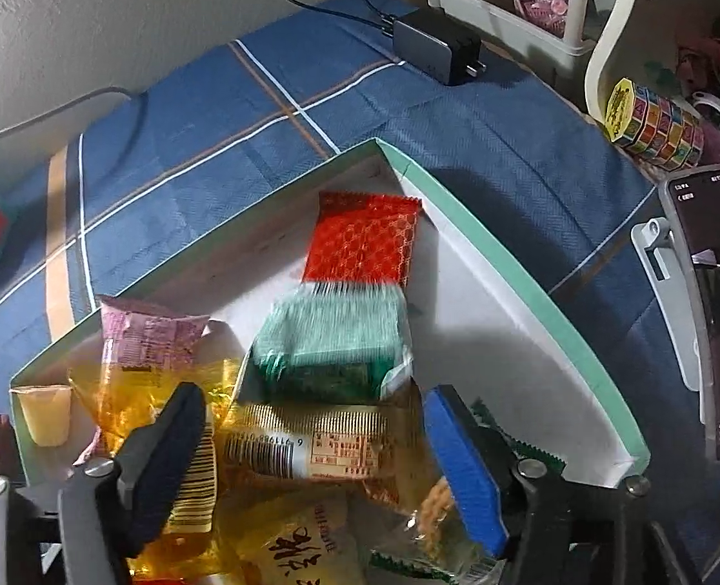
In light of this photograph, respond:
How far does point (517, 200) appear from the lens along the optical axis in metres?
0.231

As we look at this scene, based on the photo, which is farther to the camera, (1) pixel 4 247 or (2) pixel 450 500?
(1) pixel 4 247

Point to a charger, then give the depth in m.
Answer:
(434, 42), 0.257 m

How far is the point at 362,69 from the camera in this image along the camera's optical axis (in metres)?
0.301

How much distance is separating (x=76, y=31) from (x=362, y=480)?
42.8 centimetres

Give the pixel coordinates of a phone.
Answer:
(718, 306)

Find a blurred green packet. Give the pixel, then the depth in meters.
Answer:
(331,345), 0.155 meters

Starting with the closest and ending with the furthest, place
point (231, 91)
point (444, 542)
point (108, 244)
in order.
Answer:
point (444, 542)
point (108, 244)
point (231, 91)

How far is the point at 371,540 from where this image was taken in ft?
0.509

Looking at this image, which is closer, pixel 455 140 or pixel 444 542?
pixel 444 542

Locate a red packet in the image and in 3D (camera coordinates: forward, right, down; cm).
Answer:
(363, 242), at (22.0, 0.2, -2.8)

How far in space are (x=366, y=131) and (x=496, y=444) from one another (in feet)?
0.784

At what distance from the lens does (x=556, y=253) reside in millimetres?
214

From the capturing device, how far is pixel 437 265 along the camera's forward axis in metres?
0.216

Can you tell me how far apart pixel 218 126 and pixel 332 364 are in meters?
0.237

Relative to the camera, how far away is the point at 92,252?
0.248m

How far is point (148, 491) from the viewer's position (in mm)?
68

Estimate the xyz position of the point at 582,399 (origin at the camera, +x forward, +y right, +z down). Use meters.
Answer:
(0.172, 0.113, 0.053)

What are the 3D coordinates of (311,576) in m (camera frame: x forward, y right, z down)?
(0.138, -0.016, 0.122)

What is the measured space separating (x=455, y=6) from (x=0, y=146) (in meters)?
0.540

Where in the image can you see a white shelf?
(499,3)

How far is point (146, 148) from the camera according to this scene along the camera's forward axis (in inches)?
11.45
